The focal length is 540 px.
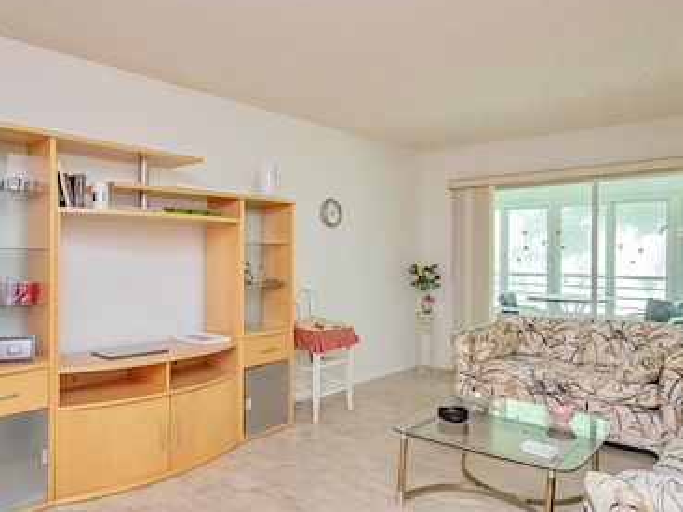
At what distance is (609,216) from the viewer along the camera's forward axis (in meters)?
5.16

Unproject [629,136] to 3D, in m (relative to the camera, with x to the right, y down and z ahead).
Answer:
(2.60, -1.08, 4.93)

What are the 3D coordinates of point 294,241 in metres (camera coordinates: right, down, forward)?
(-0.41, -0.13, 4.58)

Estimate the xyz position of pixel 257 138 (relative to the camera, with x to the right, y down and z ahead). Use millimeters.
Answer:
(-699, -967, 4398)

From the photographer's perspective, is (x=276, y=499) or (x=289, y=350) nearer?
(x=276, y=499)

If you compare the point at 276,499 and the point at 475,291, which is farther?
the point at 475,291

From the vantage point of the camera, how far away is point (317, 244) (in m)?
4.96

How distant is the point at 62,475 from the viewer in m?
2.78

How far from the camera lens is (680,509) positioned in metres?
1.60

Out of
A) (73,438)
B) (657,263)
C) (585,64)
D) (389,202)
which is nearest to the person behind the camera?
(73,438)

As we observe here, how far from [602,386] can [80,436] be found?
333 centimetres

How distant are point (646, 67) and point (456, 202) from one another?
2.70 m

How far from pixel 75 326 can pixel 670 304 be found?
4.82 meters

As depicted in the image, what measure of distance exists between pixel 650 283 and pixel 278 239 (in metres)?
3.43

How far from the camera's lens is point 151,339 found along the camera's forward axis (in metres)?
3.66

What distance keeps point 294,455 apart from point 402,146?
3640mm

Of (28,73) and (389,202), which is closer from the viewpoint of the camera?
(28,73)

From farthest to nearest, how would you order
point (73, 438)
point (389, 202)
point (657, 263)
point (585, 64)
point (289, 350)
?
1. point (389, 202)
2. point (657, 263)
3. point (289, 350)
4. point (585, 64)
5. point (73, 438)

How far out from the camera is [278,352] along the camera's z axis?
404cm

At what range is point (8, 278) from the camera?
115 inches

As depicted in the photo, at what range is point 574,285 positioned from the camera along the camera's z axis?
542cm

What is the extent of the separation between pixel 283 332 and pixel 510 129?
115 inches

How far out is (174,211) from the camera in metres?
3.44
